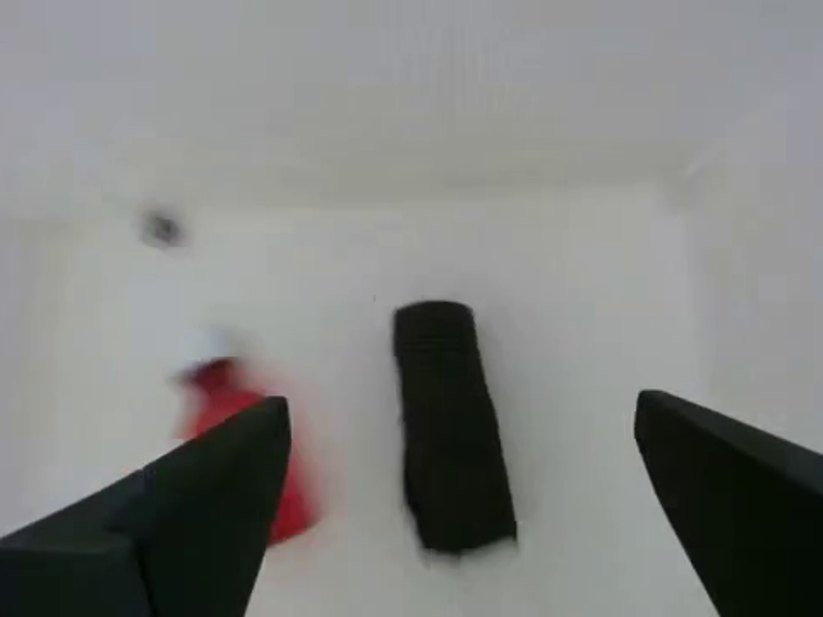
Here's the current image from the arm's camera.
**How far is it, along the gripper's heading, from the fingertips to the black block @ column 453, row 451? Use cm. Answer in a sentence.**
To be level with the black block @ column 453, row 451, the gripper must still advance 10.1 cm.

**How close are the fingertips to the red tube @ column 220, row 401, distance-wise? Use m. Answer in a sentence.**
From the end effector fingertips to the red tube @ column 220, row 401 it is 0.201 m.

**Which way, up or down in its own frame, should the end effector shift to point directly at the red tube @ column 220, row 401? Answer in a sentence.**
For pointing at the red tube @ column 220, row 401, the required vertical shift in the gripper's frame is down.

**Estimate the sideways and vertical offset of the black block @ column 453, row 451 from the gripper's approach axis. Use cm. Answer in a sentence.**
The alignment correction needed for the black block @ column 453, row 451 in the gripper's own frame is 0.9 cm to the right and 7.7 cm down.

